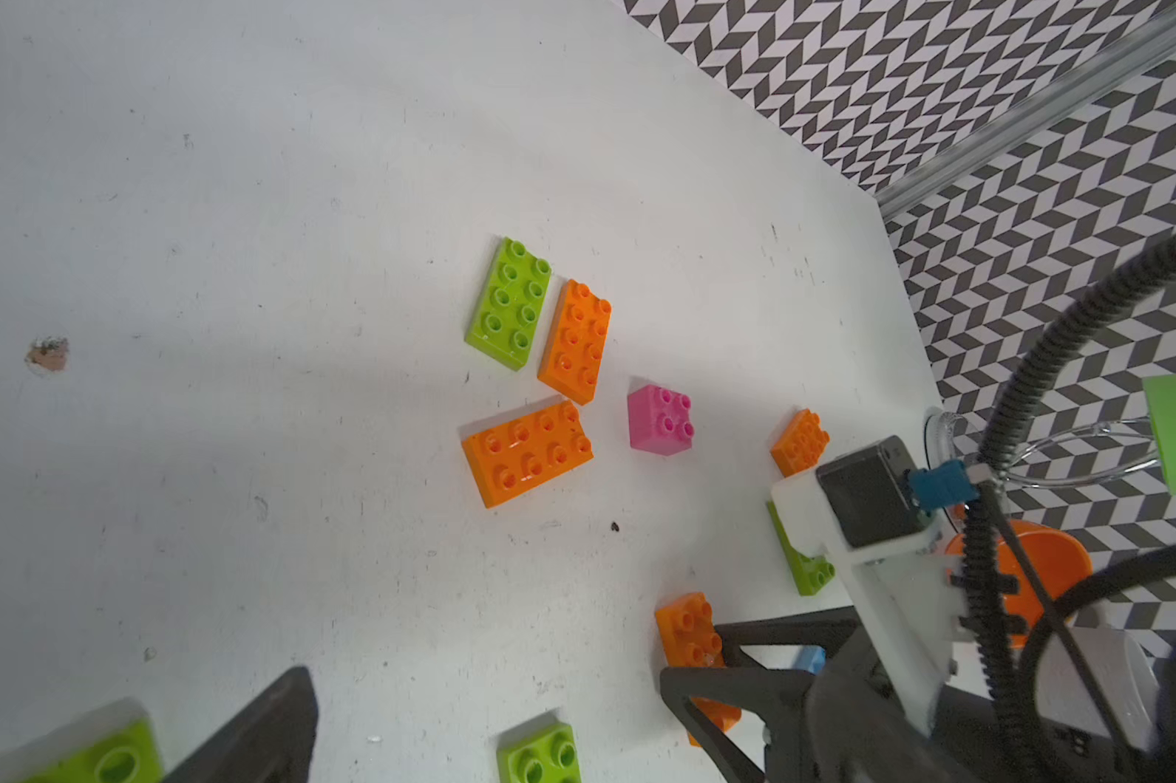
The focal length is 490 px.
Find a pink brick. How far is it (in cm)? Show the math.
Pixel: (661, 428)
Edges: (659, 386), (662, 454)
Size in pixels = √((662 - 659)² + (454 - 386)²) = 68 px
Actual size ≈ 3.7 cm
Distance = focal length × actual size / size in pixels = 490 × 3.7 / 68 = 26.7 cm
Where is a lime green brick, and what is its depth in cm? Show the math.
Pixel: (518, 281)
Edges: (482, 293), (539, 314)
Size in pixels = √((539 - 482)² + (314 - 293)²) = 61 px
Actual size ≈ 3.1 cm
Distance = focal length × actual size / size in pixels = 490 × 3.1 / 61 = 24.9 cm
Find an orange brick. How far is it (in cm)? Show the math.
Pixel: (582, 320)
Edges: (550, 334), (603, 349)
Size in pixels = √((603 - 550)² + (349 - 334)²) = 55 px
Actual size ≈ 3.2 cm
Distance = focal length × actual size / size in pixels = 490 × 3.2 / 55 = 28.5 cm
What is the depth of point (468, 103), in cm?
30.0
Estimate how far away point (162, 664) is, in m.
0.152
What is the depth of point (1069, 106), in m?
0.584
